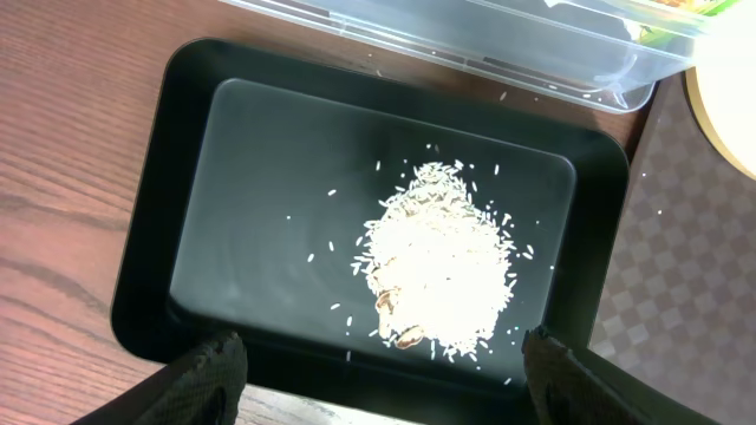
Operator: Is the black tub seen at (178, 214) positioned less than 39cm from the arm's fingertips?
Robot: Yes
